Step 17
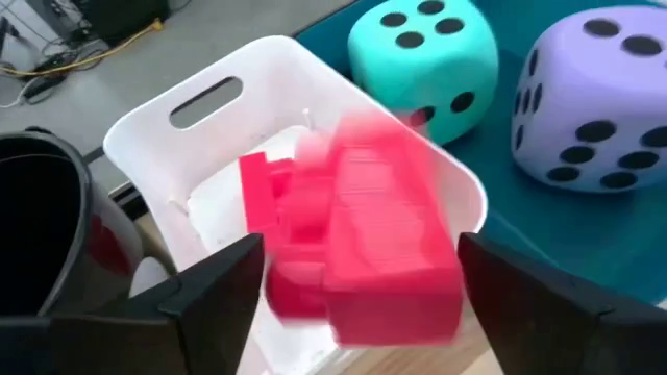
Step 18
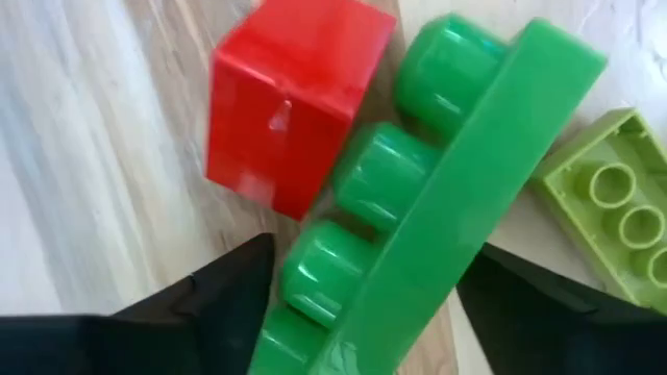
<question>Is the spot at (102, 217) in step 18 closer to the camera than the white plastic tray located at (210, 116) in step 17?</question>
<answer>Yep</answer>
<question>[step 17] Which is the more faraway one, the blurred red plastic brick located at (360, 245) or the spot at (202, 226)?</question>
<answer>The spot at (202, 226)</answer>
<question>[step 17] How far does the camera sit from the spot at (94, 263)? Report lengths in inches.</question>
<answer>Roughly 5.2 inches</answer>
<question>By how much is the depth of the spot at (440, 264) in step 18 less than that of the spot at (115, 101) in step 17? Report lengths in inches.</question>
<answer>71.5 inches</answer>
